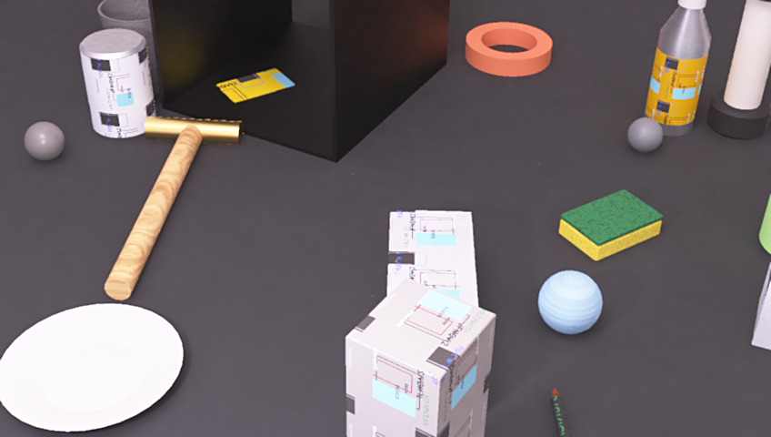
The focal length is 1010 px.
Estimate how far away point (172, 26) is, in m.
1.211
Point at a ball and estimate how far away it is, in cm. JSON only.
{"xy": [645, 135], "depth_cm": 115.5}
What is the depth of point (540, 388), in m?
0.865
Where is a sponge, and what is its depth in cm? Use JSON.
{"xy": [610, 224], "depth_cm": 101.9}
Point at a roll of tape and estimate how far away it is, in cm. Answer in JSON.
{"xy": [508, 60], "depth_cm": 131.9}
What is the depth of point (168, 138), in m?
1.177
